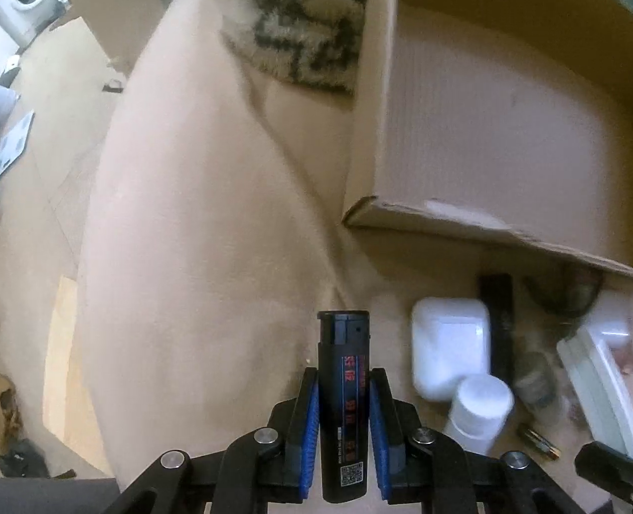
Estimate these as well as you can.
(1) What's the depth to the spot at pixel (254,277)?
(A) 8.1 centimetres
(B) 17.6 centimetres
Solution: (B) 17.6 centimetres
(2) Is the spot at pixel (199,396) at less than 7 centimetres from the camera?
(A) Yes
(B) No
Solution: (B) No
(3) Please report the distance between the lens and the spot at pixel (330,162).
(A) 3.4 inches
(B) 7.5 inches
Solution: (B) 7.5 inches
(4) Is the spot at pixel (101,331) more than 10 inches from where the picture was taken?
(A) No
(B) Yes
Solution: (A) No
